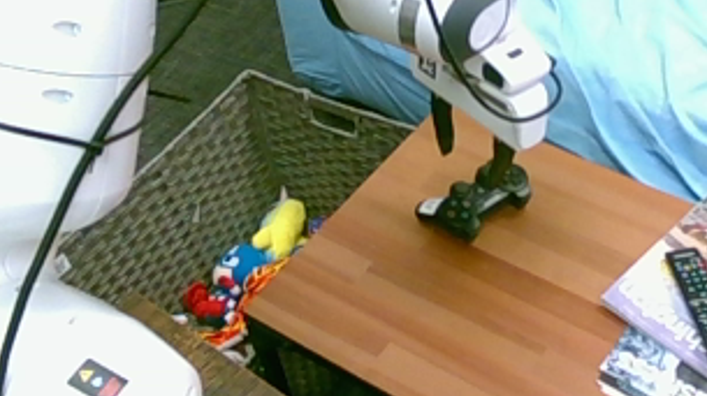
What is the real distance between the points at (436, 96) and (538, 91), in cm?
16.8
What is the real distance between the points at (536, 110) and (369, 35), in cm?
20.6
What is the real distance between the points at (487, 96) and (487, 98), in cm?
0.3
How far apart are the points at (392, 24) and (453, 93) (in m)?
0.205
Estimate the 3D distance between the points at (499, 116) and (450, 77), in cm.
8.3
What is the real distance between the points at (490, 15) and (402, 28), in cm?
8.8
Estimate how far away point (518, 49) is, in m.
1.030
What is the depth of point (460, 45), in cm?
91.6
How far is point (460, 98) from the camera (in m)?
1.110
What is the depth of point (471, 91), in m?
1.087
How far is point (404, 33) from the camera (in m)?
0.925
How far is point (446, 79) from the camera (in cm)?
111.5
